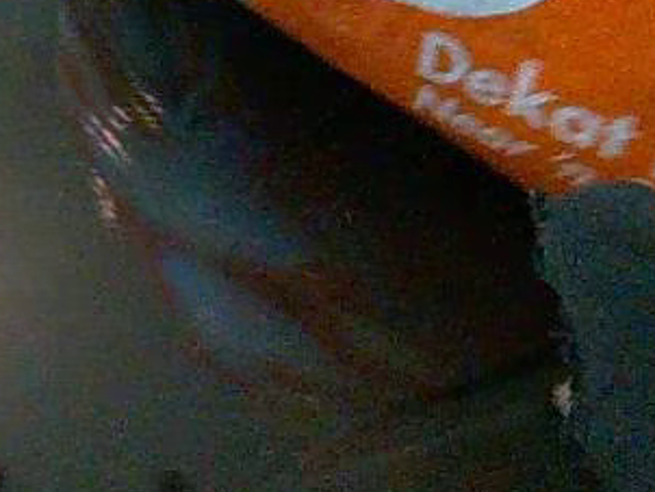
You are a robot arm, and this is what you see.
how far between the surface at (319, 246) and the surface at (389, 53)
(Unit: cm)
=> 6.6 centimetres
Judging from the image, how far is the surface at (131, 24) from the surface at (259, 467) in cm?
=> 14.3 centimetres
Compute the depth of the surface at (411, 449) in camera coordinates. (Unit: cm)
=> 26.0 centimetres
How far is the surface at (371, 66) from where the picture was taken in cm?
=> 24.6 centimetres
